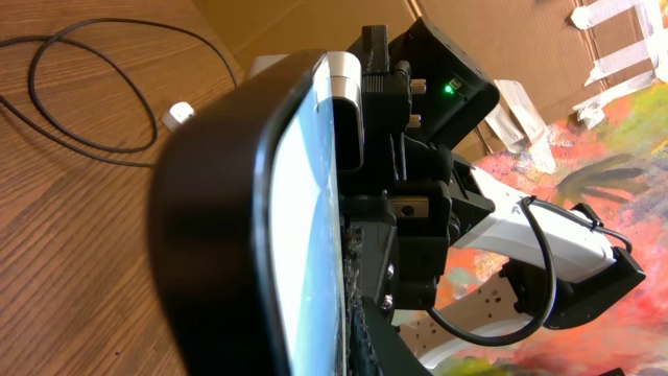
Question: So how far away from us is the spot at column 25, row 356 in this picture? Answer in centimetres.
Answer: 27.3

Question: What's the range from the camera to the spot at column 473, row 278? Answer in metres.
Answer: 1.197

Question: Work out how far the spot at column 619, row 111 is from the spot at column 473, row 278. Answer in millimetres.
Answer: 661

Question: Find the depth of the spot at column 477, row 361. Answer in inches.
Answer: 54.6

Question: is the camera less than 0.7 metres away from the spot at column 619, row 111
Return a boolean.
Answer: false

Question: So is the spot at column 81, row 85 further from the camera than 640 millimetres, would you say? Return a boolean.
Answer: false

